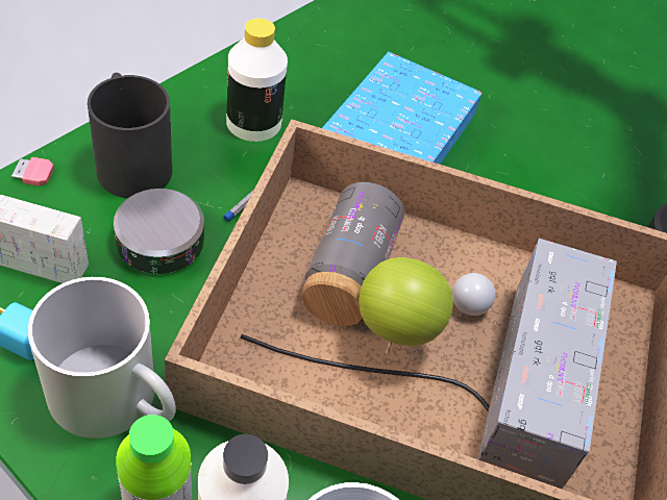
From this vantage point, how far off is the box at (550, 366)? About 28.1 in
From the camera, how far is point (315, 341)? About 31.3 in
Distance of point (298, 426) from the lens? About 27.3 in
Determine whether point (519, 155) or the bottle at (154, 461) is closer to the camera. The bottle at (154, 461)
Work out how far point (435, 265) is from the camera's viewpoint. About 34.2 in
